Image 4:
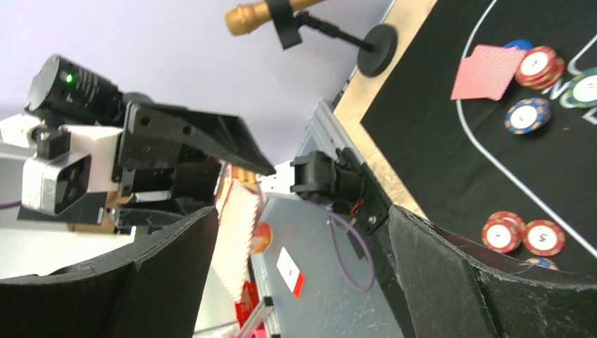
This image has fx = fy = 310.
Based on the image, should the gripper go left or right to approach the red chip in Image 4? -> right
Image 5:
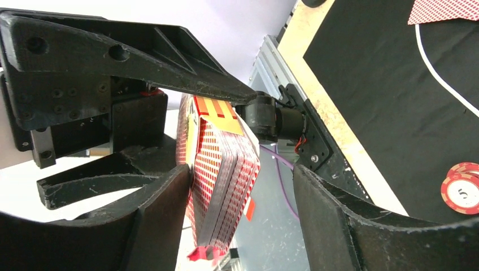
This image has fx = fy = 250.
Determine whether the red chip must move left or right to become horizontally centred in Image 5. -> left
